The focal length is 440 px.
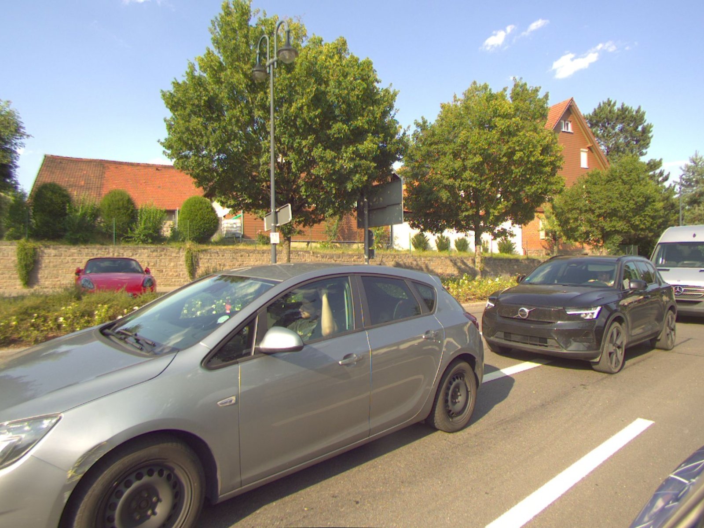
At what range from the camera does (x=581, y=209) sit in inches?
960

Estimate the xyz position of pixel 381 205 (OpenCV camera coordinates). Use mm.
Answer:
(1006, -1931, 14936)

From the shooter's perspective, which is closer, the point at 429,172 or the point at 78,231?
the point at 429,172

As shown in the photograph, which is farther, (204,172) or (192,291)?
(204,172)

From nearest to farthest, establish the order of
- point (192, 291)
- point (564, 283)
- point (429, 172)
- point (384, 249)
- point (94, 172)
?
point (192, 291)
point (564, 283)
point (429, 172)
point (384, 249)
point (94, 172)

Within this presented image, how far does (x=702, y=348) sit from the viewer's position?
7.97m

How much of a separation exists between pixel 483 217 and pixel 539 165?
3538mm

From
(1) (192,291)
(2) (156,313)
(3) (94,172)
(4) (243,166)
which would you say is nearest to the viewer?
(2) (156,313)

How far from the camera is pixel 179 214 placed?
22117 mm

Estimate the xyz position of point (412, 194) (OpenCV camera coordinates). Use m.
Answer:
(2.58, -2.88, 18.89)

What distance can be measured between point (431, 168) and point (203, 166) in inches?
384

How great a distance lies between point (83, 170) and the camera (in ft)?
124

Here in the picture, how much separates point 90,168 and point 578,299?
4276cm

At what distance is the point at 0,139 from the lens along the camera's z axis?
1895 centimetres

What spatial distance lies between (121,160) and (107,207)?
947 inches

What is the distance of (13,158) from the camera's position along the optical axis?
18871 millimetres

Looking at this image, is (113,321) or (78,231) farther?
(78,231)

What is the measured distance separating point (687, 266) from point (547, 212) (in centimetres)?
2527

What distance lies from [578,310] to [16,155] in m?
23.6

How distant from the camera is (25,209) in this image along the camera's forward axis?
62.5ft

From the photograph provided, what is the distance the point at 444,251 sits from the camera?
96.9ft

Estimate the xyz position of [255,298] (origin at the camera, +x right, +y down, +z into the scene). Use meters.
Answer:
(-0.61, 0.21, 2.71)

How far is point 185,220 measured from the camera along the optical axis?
21868mm
